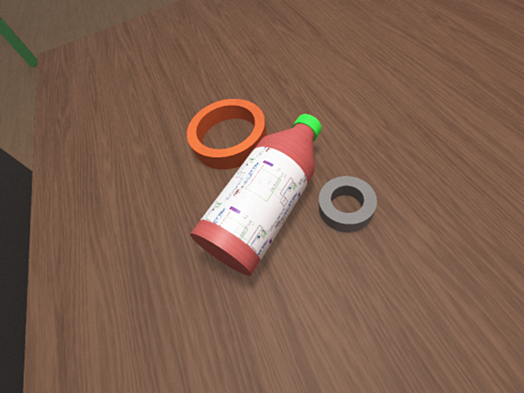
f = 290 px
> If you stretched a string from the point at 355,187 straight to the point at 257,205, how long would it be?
4.3 in.
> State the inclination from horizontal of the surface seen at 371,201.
0 deg.
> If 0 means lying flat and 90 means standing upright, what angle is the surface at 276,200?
49 deg.
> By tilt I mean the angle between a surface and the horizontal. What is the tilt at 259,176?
5 deg.
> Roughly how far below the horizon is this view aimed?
57 deg.
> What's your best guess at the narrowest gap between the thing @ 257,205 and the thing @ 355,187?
0.6 in.
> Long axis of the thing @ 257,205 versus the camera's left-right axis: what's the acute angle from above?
58 deg.
